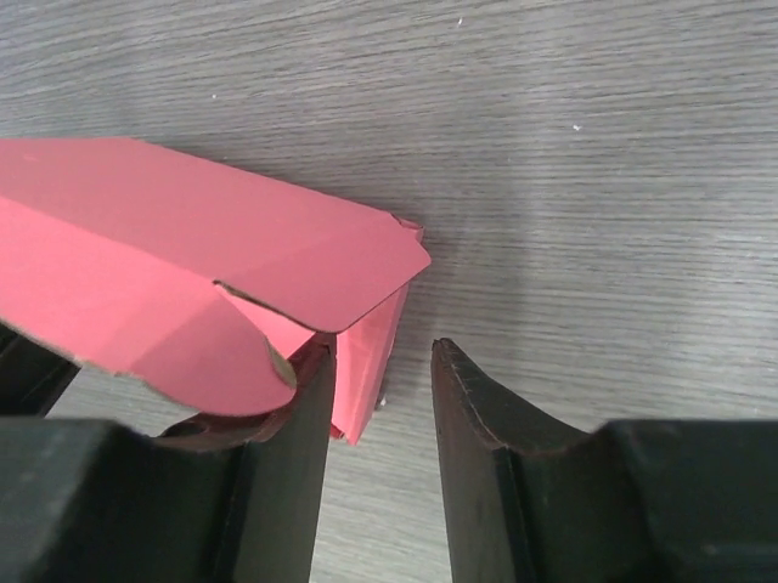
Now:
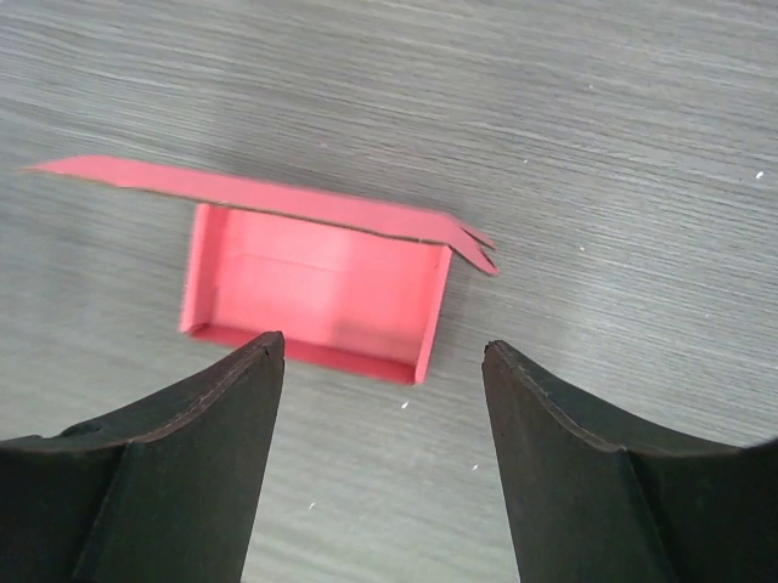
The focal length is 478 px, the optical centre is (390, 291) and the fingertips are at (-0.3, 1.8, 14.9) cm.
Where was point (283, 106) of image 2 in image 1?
[164, 65]
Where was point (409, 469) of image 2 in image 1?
[407, 482]
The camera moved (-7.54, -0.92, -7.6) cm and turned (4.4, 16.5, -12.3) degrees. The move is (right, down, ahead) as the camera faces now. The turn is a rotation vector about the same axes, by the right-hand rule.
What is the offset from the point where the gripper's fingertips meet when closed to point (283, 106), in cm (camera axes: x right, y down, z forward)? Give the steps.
Same point in image 1: (164, 65)
Lens distortion: small
Corrected for the turn = (164, 65) rotated by (-4.4, -16.5, 12.3) degrees = (42, 7)
Shift in x = 42 - 283 = -241 px
Pixels from centre = 42 - 390 = -348 px
Depth = (focal length · move right - pixels from centre · move ahead) / shift = (478 · (-7.54) - (-348) · (-7.6)) / (-241) = (-3604.12 - 2644.8) / (-241) = -6248.92 / (-241) = 25.9 cm
Right of the camera = (x - centre x) · depth / focal length = (283 - 390) · 25.9 / 478 = -5.8 cm
Down from the camera = (y - centre y) · depth / focal length = (106 - 291) · 25.9 / 478 = -10.0 cm
From the fingertips = (right, down, depth) - fingertips = (-5.8, -10.0, 25.9) - (-0.3, 1.8, 14.9) = (-5.5, -11.8, 11.0) cm
Between the fingers? no
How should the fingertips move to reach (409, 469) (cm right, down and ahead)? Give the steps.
Same point in image 1: (407, 482)
Lens distortion: small
Corrected for the turn = (407, 482) rotated by (-4.4, -16.5, 12.3) degrees = (216, 520)
Shift in x = 216 - 409 = -193 px
Pixels from centre = 216 - 390 = -174 px
Depth = (focal length · move right - pixels from centre · move ahead) / shift = (478 · (-7.54) - (-174) · (-7.6)) / (-193) = (-3604.12 - 1322.4) / (-193) = -4926.52 / (-193) = 25.5 cm
Right of the camera = (x - centre x) · depth / focal length = (409 - 390) · 25.5 / 478 = 1.0 cm
Down from the camera = (y - centre y) · depth / focal length = (469 - 291) · 25.5 / 478 = 9.5 cm
From the fingertips = (right, down, depth) - fingertips = (1.0, 9.5, 25.5) - (-0.3, 1.8, 14.9) = (1.3, 7.7, 10.6) cm
Between the fingers? no
